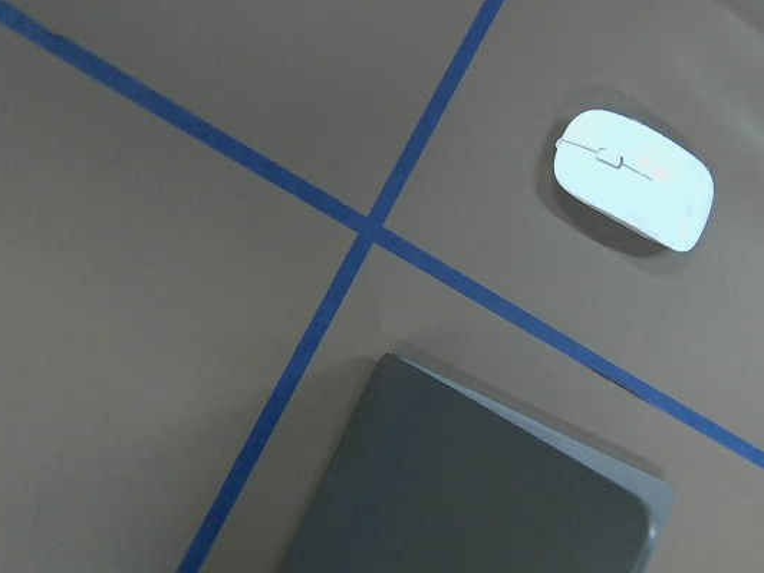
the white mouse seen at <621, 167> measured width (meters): 0.06
